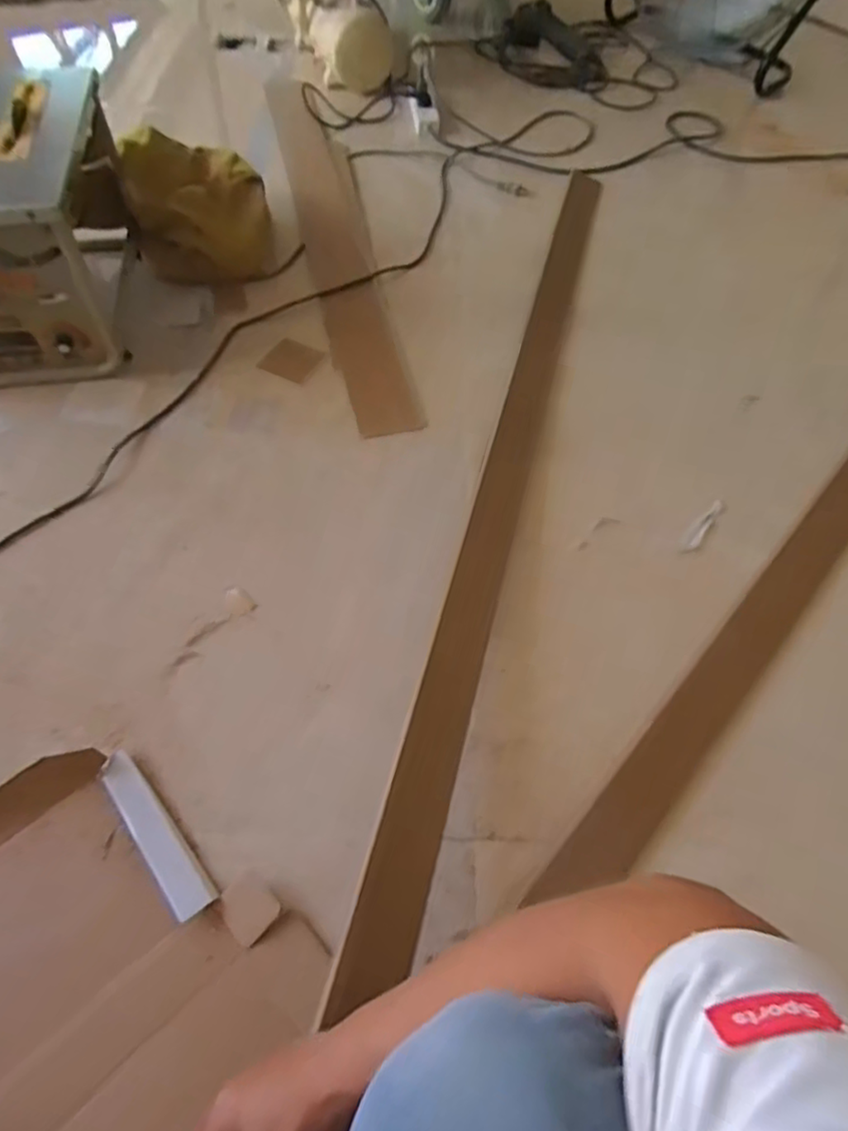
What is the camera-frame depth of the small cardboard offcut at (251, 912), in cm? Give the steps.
Opposite edges: (228, 929), (270, 889)
Physical size across the view ≈ 5.6 cm
Size in pixels = √((270 − 228)² + (929 − 889)²) = 58 px
Focal length ≈ 640 px
Distance from the camera = focal length × physical size / size in pixels = 640 × 5.6 / 58 = 61.8 cm
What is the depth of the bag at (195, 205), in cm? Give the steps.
Opposite edges: (176, 139), (176, 283)
Physical size across the view ≈ 25.9 cm
Size in pixels = 283 − 139 = 144 px
Distance from the camera = focal length × physical size / size in pixels = 640 × 25.9 / 144 = 115.1 cm
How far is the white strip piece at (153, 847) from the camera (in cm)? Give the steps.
Opposite edges: (111, 755), (201, 911)
Physical size across the view ≈ 18.2 cm
Size in pixels = √((201 − 111)² + (911 − 755)²) = 180 px
Distance from the camera = focal length × physical size / size in pixels = 640 × 18.2 / 180 = 64.7 cm
